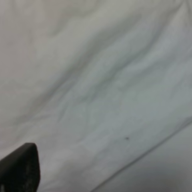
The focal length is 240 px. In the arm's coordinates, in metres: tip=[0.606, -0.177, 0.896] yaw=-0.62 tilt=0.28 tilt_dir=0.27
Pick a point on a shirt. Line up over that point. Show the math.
Shirt: at (108, 88)
Spot straight below the gripper: (99, 99)
Error right in the picture: about 0.012 m
Error up in the picture: about 0.011 m
Picture right, in the arm's axes = (cos(yaw), sin(yaw)) = (cos(-0.62), sin(-0.62)) = (0.814, -0.581)
Picture up, in the arm's axes = (-sin(yaw), cos(yaw)) = (0.581, 0.814)
Move = error right * picture right + error up * picture up = 0.012 * (0.814, -0.581) + 0.011 * (0.581, 0.814) = (0.016, 0.002) m
Target = tip + move = (0.606, -0.177) + (0.016, 0.002) = (0.622, -0.175) m
Length of the move = sqrt(0.016^2 + 0.002^2) = 0.016 m
Lined up before moving (within 0.02 m)? 0.016 < 0.02, so yes
